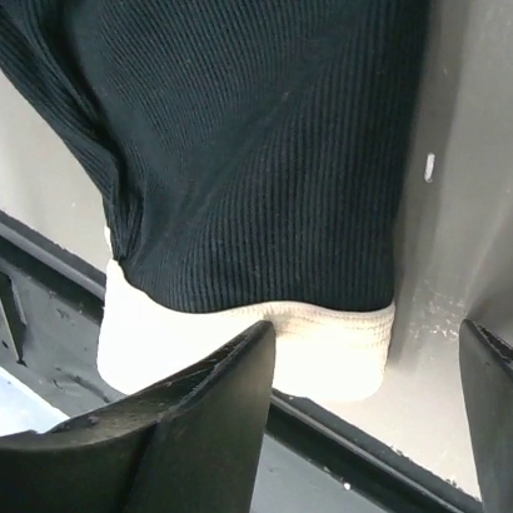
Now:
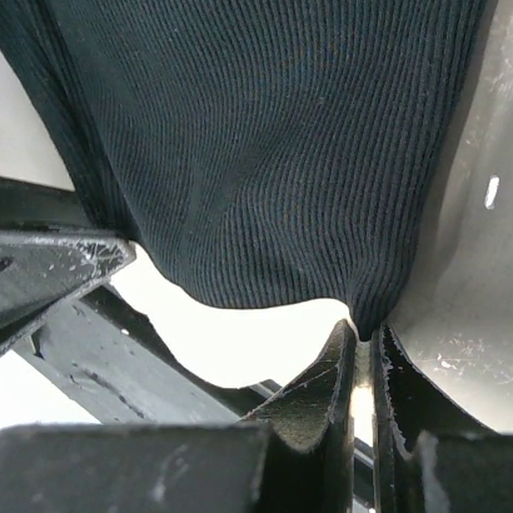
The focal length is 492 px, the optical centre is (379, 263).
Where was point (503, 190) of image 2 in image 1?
[439, 164]
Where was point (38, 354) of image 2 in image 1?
[20, 362]
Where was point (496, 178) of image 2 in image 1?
[432, 154]
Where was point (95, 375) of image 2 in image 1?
[79, 378]
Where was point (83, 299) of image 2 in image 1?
[67, 301]
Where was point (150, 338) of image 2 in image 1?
hidden
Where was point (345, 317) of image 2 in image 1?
moved
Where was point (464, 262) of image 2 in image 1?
[412, 231]
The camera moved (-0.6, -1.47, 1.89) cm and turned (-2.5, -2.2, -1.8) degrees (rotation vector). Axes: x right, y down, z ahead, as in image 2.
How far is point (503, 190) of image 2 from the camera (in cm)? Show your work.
In image 1: (439, 164)
Lens distortion: small
Without the rotation = (439, 164) rotated by (2.5, 2.2, 1.8) degrees = (462, 143)
Shift in y = 143 − 190 = -47 px
Pixels from centre = 143 − 263 = -120 px
Depth = (focal length × move down − pixels from centre × move ahead) ÷ shift = (492 × (-1.47) − (-120) × 1.89) ÷ (-47) = (-723.24 − (-226.8)) ÷ (-47) = -496.44 ÷ (-47) = 10.6 cm
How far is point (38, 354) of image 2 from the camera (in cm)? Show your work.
In image 1: (20, 362)
Lens distortion: too large to triangulate
Depth ≈ 31.3 cm
